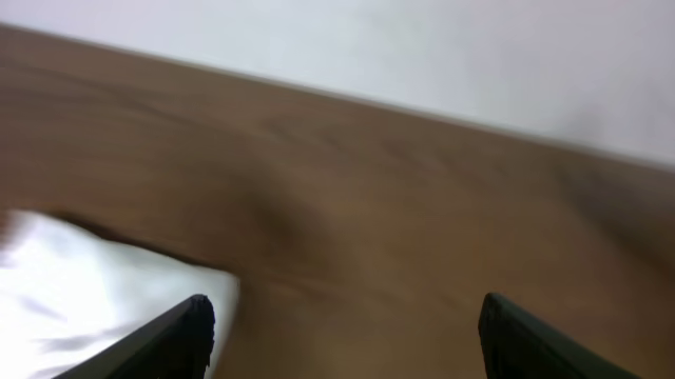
Prompt: What's the distance between the gripper's fingertips and the white T-shirt near 85,290?
A: 315.0 centimeters
B: 67.6 centimeters
C: 31.3 centimeters
D: 145.9 centimeters
Response: C

